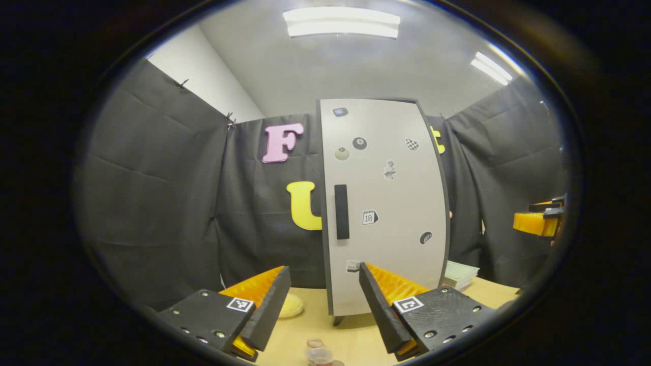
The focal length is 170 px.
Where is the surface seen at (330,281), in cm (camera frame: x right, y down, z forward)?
(1.8, 33.0, 41.0)

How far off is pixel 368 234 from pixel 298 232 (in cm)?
57.8

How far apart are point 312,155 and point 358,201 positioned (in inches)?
26.92

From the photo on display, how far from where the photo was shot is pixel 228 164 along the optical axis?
1027 mm

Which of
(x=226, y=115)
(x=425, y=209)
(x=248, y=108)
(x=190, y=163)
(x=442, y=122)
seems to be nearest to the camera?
(x=425, y=209)

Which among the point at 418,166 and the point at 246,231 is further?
the point at 246,231

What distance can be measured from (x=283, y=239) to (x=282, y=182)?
39.6 cm

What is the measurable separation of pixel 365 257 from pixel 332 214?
176 mm

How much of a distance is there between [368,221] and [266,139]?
1.01 meters

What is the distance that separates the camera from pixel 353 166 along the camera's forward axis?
47.5 cm

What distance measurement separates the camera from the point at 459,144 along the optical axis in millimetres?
914

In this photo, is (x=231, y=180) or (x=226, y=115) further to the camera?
(x=226, y=115)

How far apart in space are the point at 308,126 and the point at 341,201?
0.89m

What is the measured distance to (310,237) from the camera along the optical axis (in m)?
0.90

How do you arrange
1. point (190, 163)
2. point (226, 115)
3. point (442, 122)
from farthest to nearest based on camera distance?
point (226, 115) > point (442, 122) > point (190, 163)

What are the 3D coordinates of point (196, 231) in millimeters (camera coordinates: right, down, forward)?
(-766, 317, 710)

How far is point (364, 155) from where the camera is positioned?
1.572 feet

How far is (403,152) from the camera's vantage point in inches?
18.46

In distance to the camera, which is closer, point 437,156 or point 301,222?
point 437,156

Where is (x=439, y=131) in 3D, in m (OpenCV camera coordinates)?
(0.886, -0.463, 0.967)

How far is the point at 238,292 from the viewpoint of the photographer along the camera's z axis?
8.2cm

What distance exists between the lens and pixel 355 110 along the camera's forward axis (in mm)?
529

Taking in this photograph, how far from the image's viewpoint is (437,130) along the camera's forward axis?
0.97 meters
